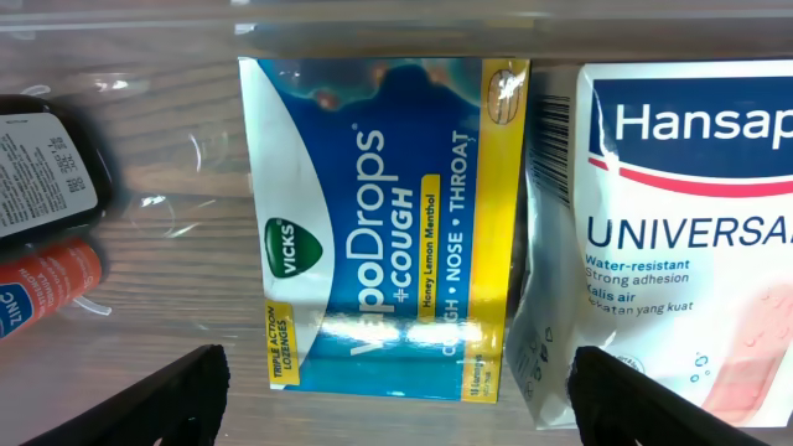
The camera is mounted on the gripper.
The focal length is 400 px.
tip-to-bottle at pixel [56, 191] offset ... Left: 5 inches / up: 1 inch / forward: 2 inches.
